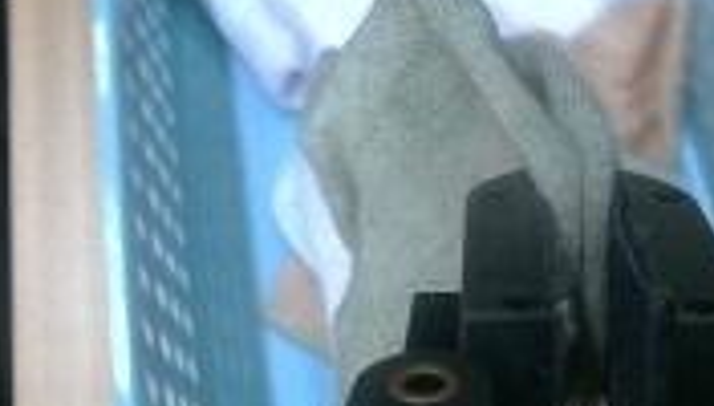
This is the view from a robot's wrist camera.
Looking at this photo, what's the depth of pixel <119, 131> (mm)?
About 249 millimetres.
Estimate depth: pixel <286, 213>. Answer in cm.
About 31.6 centimetres.
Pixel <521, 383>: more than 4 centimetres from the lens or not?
Yes.
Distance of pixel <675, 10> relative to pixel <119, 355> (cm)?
About 22.9 centimetres.
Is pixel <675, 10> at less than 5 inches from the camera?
No.
